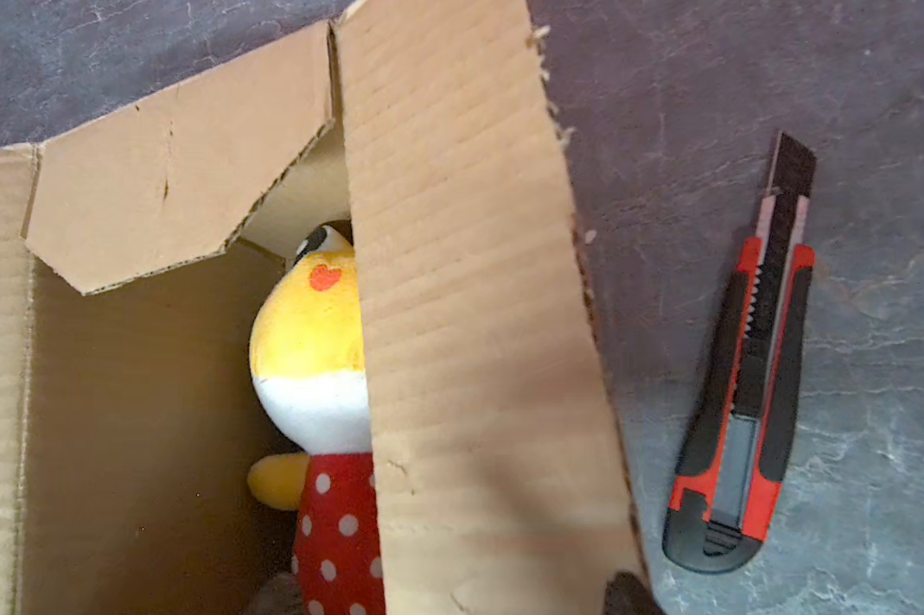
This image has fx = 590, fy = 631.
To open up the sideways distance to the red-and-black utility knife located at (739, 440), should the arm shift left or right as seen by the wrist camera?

Left.

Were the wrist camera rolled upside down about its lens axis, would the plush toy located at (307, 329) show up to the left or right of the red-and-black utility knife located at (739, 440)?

Right.

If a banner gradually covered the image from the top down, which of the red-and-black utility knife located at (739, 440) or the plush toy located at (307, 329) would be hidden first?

The plush toy.

